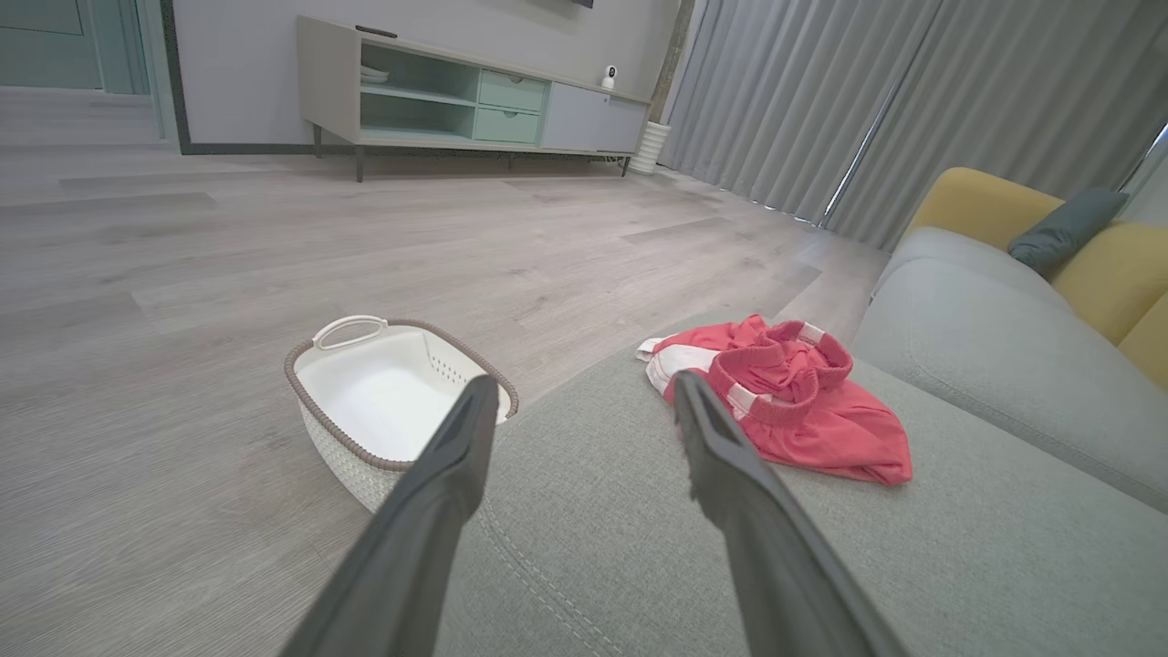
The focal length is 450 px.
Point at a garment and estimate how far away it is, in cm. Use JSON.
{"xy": [821, 427], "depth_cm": 31.9}
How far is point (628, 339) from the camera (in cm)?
119.2
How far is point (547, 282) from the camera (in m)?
1.370
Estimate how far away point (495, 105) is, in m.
2.030
